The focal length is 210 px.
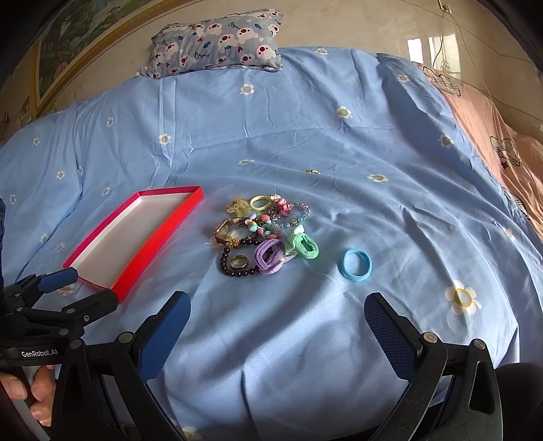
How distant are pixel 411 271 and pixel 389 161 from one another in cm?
40.9

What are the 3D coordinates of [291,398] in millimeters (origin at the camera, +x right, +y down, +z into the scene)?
(12, 129, 125)

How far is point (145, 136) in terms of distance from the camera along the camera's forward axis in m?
0.586

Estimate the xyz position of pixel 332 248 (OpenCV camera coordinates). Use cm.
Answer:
(6.6, 1.8, 23.8)

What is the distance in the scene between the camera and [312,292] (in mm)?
190

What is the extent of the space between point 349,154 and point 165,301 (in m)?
0.522

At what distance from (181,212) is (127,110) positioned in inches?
24.49

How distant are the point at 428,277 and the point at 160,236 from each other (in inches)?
14.78

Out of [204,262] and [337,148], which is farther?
[337,148]

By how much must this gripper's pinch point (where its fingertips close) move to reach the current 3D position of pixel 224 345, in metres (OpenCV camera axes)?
(-0.045, 0.061, 0.029)

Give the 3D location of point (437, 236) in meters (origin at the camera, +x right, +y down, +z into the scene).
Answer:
(0.220, 0.006, 0.223)

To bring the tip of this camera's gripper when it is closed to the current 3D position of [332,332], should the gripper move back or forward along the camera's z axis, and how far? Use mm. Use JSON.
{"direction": "forward", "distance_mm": 33}

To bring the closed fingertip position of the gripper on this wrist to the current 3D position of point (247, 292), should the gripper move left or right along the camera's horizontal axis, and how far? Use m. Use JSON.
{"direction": "left", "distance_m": 0.030}

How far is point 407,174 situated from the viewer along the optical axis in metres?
0.439

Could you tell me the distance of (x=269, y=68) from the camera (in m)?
0.553

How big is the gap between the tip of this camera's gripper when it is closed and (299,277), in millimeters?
90

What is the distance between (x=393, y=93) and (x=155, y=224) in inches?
31.58

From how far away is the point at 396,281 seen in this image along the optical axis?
189mm

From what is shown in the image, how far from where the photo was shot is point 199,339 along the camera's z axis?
0.162 metres

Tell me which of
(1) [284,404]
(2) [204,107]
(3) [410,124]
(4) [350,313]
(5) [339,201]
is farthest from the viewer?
(2) [204,107]

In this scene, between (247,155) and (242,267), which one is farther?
(247,155)

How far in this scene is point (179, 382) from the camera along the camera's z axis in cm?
13.0

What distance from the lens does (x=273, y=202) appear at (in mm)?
346

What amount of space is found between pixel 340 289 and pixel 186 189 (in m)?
0.387

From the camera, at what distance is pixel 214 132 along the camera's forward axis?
609mm

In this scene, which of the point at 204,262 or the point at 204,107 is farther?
the point at 204,107

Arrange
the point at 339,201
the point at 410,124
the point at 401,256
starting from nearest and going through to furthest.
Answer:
the point at 401,256
the point at 339,201
the point at 410,124
